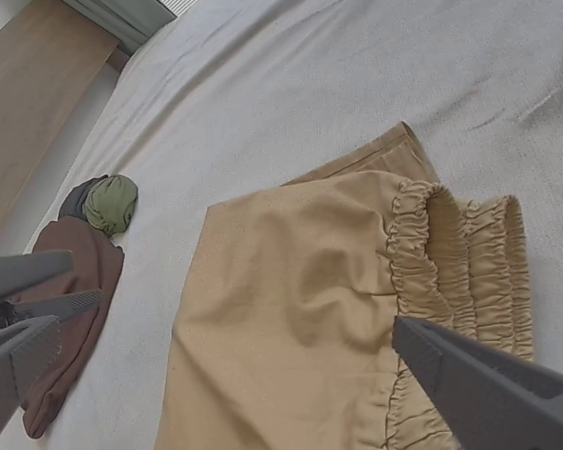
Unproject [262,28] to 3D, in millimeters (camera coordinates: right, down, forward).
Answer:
(-25, -330, 524)

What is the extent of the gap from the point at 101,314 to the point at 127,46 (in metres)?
1.242

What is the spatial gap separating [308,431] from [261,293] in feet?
0.337

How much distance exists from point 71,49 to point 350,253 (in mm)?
1342

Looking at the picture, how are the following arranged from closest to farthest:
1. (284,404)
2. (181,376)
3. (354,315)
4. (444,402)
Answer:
(444,402)
(284,404)
(354,315)
(181,376)

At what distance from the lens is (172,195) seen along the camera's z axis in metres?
0.458

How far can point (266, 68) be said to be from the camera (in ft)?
1.496

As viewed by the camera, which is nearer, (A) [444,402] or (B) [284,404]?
(A) [444,402]

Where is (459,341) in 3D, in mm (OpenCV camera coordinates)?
(45, 30, 85)

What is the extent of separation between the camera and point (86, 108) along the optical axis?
1116mm

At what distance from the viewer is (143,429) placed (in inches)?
11.50

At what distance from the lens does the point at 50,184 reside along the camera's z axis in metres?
0.959

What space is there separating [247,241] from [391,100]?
0.174 meters

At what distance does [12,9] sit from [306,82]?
4.434 ft

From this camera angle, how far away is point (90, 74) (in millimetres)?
1087

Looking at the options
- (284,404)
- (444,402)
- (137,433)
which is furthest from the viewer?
(137,433)

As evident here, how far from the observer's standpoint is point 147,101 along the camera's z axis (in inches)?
29.54

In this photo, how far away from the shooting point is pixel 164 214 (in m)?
0.450

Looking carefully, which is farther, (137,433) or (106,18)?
(106,18)

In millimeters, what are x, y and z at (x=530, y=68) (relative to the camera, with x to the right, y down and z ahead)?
(188, -103, 211)

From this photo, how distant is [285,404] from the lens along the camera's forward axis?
182 millimetres

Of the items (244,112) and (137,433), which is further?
(244,112)

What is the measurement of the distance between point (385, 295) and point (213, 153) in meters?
0.312
